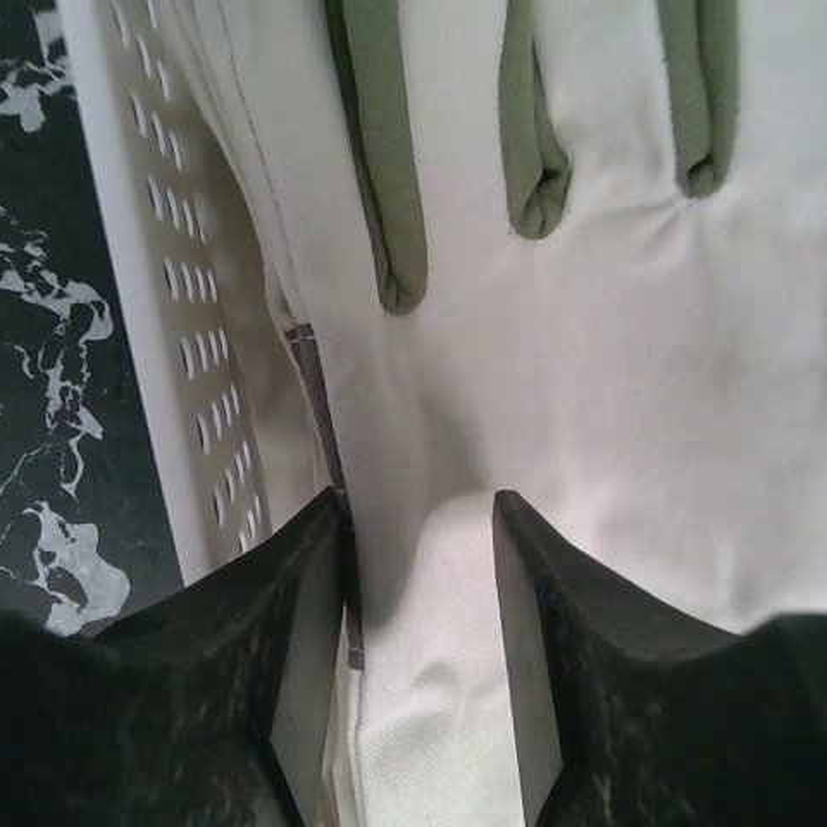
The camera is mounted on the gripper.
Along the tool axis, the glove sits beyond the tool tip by 1.4 in.
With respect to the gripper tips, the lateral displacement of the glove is 1.3 in right.
